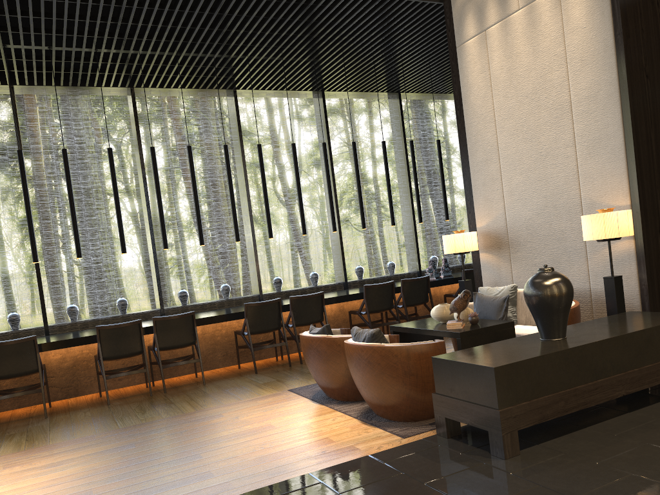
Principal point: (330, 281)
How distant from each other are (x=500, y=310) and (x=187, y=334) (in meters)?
3.37

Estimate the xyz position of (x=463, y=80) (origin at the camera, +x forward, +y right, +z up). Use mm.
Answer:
(6348, 1488, 2230)

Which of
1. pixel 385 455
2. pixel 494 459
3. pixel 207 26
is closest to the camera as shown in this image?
pixel 494 459

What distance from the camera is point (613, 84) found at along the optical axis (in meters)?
4.75

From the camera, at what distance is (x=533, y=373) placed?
10.8 feet

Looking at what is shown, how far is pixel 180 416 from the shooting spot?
199 inches

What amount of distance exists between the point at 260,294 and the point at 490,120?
4.35 m

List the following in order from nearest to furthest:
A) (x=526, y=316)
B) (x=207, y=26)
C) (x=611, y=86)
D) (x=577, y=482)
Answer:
(x=577, y=482) < (x=611, y=86) < (x=526, y=316) < (x=207, y=26)

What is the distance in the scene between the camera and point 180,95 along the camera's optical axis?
8.37m

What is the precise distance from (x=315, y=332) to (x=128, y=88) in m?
5.21

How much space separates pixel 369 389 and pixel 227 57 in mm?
5200

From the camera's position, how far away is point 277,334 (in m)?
7.63

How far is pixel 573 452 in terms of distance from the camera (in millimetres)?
3146

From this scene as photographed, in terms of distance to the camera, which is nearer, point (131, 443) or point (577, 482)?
point (577, 482)

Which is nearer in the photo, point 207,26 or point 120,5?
point 120,5

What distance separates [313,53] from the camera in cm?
769

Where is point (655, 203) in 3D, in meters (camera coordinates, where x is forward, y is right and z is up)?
(4.74, 2.70, 0.64)

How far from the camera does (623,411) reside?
372 cm

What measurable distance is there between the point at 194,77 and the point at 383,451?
673 cm

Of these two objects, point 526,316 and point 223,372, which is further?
point 223,372

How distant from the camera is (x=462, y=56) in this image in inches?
249

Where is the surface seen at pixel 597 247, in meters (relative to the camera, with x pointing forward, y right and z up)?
(5.09, 2.39, 0.30)

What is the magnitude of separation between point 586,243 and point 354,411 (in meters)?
2.64
